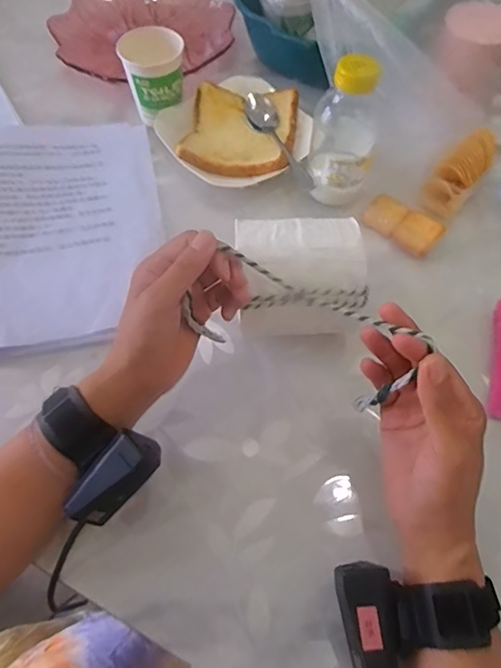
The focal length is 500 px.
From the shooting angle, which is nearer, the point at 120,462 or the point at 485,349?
the point at 120,462

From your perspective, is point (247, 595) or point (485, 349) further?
point (485, 349)

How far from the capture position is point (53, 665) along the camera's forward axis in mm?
503

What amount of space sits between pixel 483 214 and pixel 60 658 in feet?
2.099

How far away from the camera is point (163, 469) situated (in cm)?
40.2

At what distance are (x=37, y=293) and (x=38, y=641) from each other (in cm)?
41.3

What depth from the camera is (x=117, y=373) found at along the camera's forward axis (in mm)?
345

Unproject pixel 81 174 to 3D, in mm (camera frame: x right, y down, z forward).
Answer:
(-189, -179, 560)

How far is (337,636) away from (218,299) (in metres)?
0.258

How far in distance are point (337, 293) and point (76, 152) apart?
372 millimetres

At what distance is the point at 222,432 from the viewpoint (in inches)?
16.44

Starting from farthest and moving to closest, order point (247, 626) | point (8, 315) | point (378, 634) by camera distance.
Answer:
point (8, 315), point (247, 626), point (378, 634)

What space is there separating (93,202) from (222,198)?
0.140 meters

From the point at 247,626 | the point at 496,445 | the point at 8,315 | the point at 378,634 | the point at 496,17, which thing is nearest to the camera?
the point at 378,634

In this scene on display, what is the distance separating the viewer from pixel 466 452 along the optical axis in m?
0.315

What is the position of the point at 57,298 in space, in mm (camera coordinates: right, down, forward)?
(-181, -33, 470)

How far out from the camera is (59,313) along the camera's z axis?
1.509 ft

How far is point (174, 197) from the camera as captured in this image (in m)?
0.554

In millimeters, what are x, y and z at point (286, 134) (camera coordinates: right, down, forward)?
(41, -228, 572)

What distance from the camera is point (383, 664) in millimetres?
310

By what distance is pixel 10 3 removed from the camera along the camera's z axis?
2.385 ft

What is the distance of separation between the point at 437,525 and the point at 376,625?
0.238 feet

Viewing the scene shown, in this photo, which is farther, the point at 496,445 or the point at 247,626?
the point at 496,445
